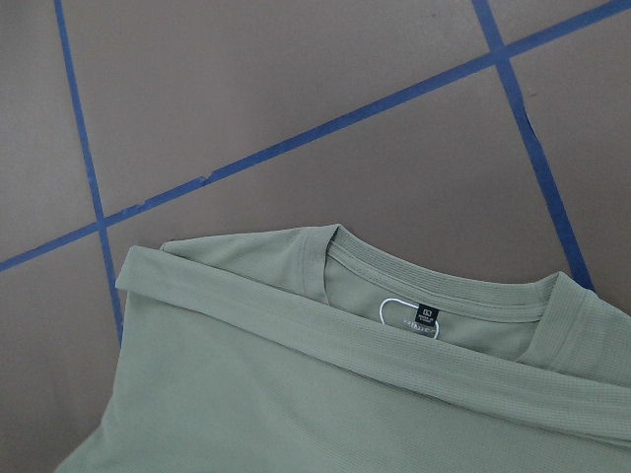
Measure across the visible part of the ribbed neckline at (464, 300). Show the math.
Actual size: about 20.3 cm
Opposite edges: (303, 265), (579, 325)
Apparent size = sqrt((579 - 303)^2 + (325 - 265)^2) = 282 px
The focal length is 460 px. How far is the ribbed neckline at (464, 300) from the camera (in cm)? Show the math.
Distance = focal length * actual size / apparent size = 460 * 20.3 / 282 = 33.1 cm
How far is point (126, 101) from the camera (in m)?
0.46
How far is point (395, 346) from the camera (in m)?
0.34
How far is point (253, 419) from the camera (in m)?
0.38
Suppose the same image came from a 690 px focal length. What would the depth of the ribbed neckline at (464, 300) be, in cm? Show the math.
Distance = focal length * actual size / apparent size = 690 * 20.3 / 282 = 49.7 cm
